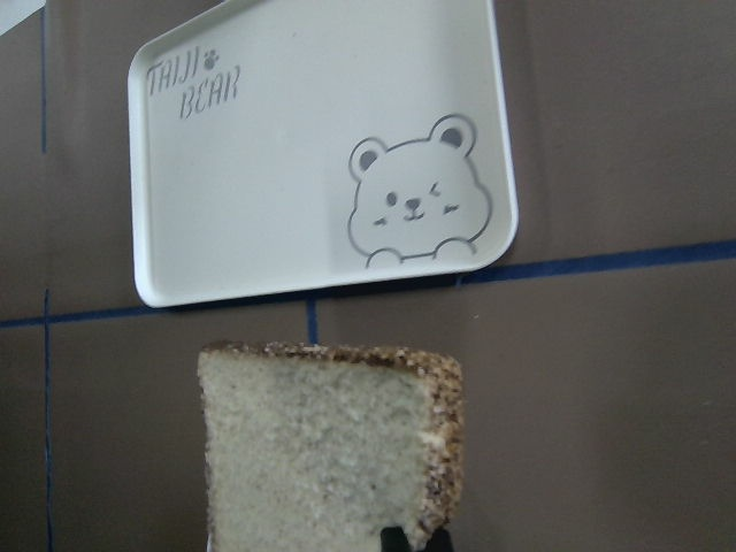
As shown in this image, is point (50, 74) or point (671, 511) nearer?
point (671, 511)

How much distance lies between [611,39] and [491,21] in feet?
0.258

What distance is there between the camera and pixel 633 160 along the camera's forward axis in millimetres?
306

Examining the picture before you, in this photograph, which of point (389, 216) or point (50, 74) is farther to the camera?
point (50, 74)

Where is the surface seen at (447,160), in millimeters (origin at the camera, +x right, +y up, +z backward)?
(54, 79, -368)

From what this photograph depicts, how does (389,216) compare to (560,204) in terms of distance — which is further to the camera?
(389,216)

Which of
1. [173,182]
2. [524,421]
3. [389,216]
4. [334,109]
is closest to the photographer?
[524,421]

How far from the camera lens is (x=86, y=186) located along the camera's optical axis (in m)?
0.602

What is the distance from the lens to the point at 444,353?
36.0 centimetres

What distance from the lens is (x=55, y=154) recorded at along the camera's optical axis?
64.3 centimetres

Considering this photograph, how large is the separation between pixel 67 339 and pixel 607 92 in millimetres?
591

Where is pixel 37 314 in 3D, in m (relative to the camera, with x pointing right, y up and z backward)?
(-0.400, -0.049, -0.640)

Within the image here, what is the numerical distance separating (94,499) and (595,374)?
0.517 m

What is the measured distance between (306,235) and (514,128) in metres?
0.180

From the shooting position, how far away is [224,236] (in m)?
0.481

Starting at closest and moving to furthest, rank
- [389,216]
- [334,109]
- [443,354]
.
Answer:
[443,354] → [389,216] → [334,109]

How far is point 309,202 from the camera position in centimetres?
43.1

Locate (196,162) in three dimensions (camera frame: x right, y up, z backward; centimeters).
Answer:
(-16.6, 10.7, -51.0)

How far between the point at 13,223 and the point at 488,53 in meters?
0.642

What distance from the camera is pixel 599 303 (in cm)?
31.0

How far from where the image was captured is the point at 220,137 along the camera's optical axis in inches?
19.45

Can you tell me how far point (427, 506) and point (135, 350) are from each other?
0.466m

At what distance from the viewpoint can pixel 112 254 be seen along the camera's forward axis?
1.861ft
